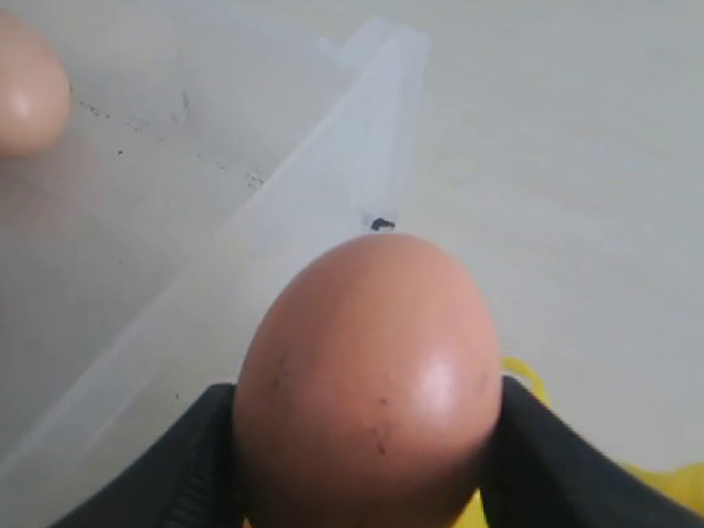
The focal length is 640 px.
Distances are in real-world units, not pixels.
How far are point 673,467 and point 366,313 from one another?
0.13 metres

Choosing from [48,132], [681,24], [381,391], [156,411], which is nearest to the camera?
[381,391]

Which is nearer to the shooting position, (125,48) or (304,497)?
(304,497)

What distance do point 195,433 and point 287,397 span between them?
0.02 meters

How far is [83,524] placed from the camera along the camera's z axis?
0.07 meters

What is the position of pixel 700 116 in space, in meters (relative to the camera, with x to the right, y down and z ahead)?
(0.150, -0.064, 0.277)

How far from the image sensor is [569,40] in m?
0.30

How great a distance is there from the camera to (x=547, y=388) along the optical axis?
0.627ft

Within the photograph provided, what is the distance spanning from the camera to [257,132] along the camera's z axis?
0.21 metres

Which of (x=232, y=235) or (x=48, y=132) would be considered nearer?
(x=232, y=235)

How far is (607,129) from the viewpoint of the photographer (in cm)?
26.7

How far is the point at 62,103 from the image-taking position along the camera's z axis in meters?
0.20

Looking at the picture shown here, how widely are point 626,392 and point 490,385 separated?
0.372 feet

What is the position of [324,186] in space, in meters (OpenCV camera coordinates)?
(-0.007, -0.021, 0.171)

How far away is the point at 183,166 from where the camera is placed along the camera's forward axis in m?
0.23

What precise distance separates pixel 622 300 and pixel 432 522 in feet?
0.47

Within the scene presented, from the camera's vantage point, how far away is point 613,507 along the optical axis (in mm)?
75

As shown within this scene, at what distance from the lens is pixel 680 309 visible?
212 mm

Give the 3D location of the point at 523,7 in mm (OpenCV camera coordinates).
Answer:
(86, -129, 320)

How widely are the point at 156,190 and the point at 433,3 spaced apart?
6.97 inches

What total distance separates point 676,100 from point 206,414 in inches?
10.33

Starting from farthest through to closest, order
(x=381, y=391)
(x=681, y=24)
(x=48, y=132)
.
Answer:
(x=681, y=24) > (x=48, y=132) > (x=381, y=391)

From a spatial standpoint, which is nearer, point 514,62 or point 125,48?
point 125,48
